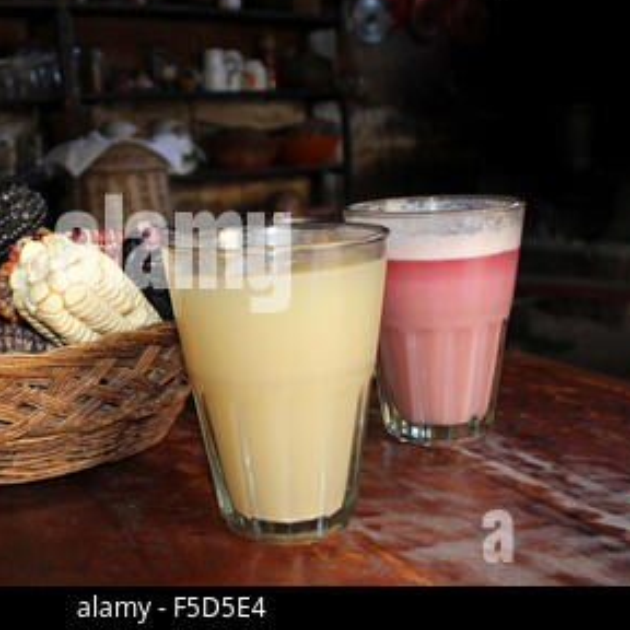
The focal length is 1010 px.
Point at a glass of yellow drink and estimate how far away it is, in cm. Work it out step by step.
Pixel: (281, 366)
Edges: (276, 226), (287, 541)
Size in pixels = sqrt((287 - 276)**2 + (541 - 226)**2) = 315 px
Physical size ~ 18.1 cm
Depth = focal length * physical size / size in pixels = 1010 * 18.1 / 315 = 58.0 cm
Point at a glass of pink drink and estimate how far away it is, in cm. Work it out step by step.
Pixel: (445, 309)
Edges: (434, 440), (451, 195)
Size in pixels = sqrt((451 - 434)**2 + (440 - 195)**2) = 246 px
Physical size ~ 16.6 cm
Depth = focal length * physical size / size in pixels = 1010 * 16.6 / 246 = 68.2 cm
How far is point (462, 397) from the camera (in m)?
0.692
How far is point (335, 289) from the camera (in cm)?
56.3
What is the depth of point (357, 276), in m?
0.570
